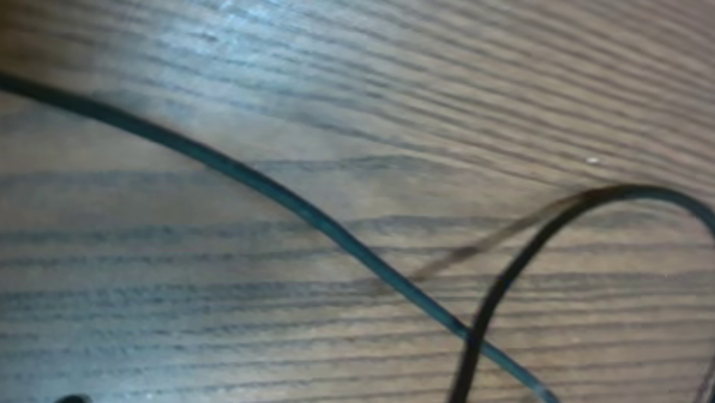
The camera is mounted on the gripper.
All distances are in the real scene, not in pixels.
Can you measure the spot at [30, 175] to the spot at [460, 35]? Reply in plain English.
approx 12.3 cm
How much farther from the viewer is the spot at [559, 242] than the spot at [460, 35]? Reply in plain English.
Estimated 3.9 cm.
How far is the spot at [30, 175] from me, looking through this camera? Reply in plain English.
Approximately 13.2 cm.
